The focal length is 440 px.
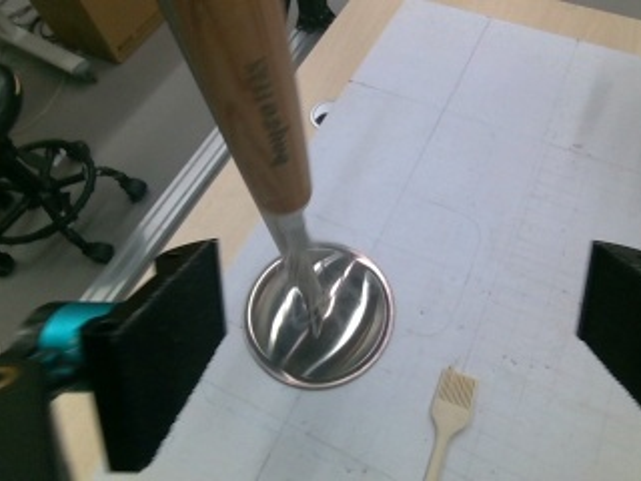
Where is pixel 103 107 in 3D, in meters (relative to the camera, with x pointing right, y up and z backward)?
(-0.715, 0.441, -1.502)

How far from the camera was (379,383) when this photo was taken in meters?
0.392

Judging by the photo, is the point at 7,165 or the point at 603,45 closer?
the point at 603,45

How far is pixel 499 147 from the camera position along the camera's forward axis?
496mm

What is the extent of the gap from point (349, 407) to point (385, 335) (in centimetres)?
7.2

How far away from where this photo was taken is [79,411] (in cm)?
42.5

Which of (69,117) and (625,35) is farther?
(69,117)

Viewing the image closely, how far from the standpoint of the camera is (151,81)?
1.538 metres

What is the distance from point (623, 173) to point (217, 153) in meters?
1.127

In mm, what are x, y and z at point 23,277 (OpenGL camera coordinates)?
(-792, -99, -1232)

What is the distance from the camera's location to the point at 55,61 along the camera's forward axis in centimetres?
152.6

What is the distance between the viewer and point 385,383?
1.283ft

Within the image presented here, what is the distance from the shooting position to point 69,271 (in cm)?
122.5

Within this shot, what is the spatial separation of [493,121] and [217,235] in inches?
13.91

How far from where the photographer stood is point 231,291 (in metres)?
0.452

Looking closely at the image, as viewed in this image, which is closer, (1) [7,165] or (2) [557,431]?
(2) [557,431]

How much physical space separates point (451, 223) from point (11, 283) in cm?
123.9
